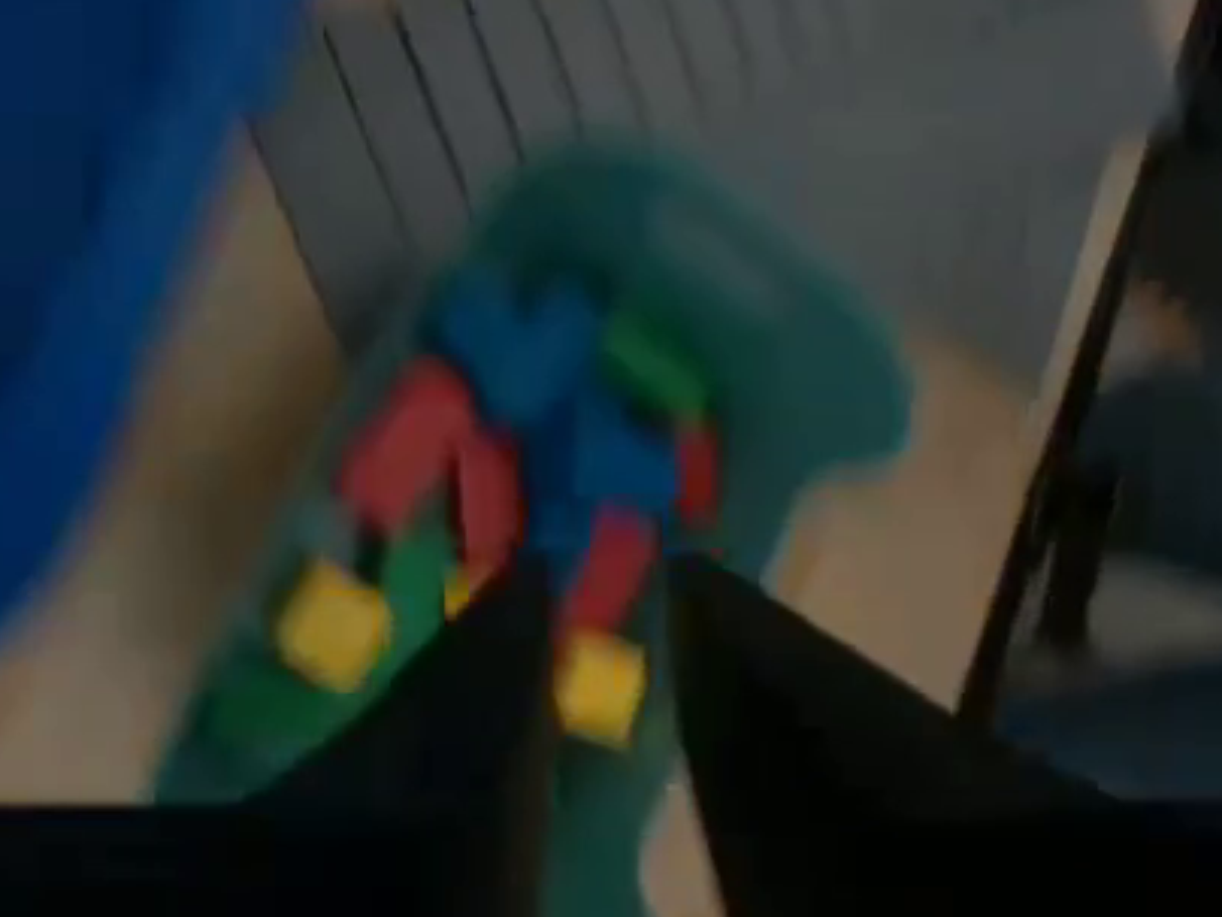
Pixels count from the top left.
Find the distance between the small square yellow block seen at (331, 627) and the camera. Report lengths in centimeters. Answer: 35.5 cm
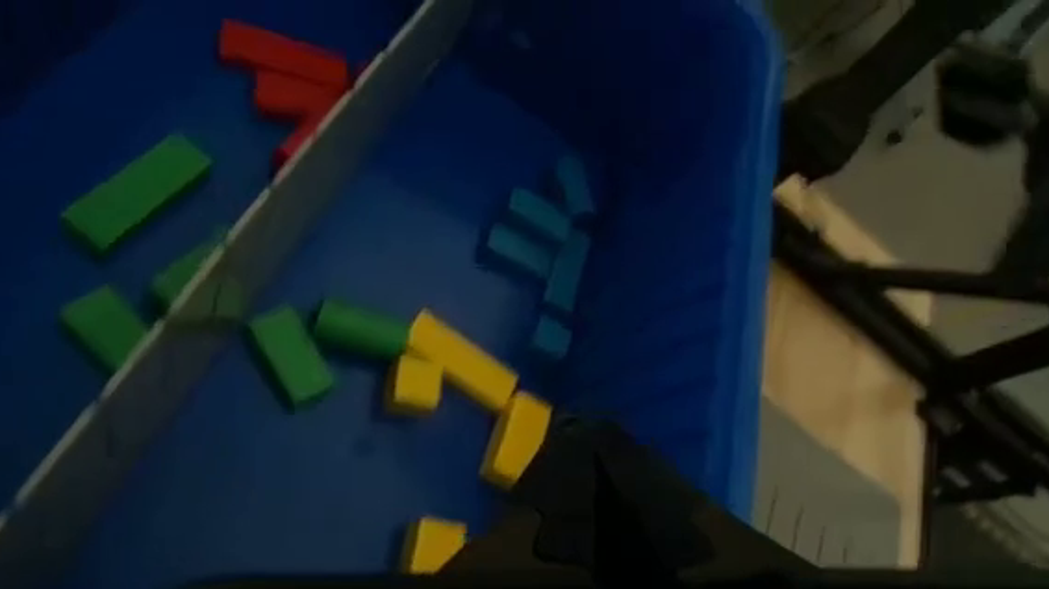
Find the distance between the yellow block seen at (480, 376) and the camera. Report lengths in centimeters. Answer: 43.2 cm
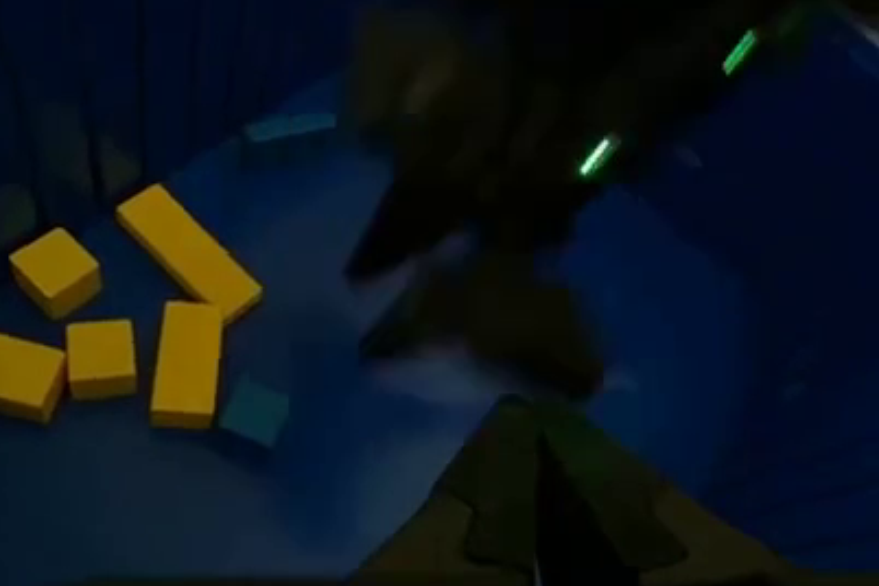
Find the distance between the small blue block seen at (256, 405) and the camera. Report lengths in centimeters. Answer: 36.3 cm
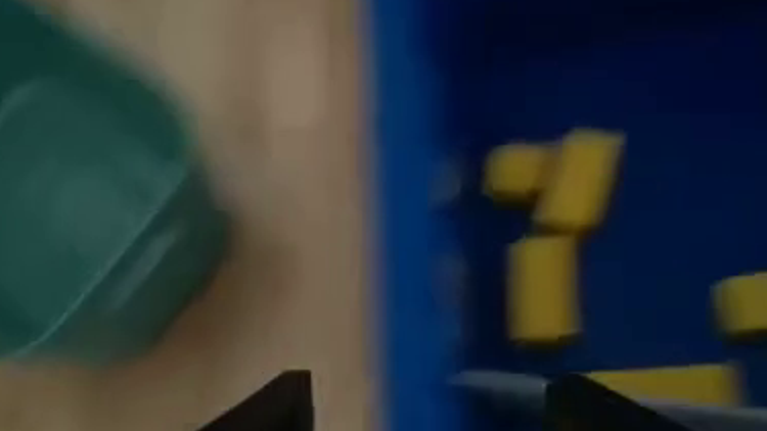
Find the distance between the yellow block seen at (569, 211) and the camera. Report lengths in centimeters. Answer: 39.9 cm
